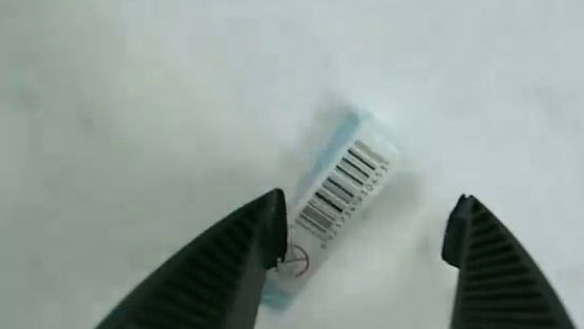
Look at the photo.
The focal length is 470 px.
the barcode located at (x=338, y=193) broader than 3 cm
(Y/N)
N.
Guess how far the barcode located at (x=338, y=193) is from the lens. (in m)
0.152 m.
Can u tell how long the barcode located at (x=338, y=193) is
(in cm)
3.4 cm.
